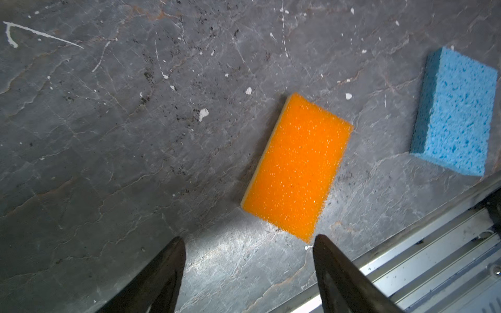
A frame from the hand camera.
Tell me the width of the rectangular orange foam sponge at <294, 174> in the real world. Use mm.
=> My estimate is 69 mm.
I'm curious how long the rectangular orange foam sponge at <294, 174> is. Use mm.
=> Somewhere around 111 mm.
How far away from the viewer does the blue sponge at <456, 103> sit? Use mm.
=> It's roughly 195 mm from the lens.
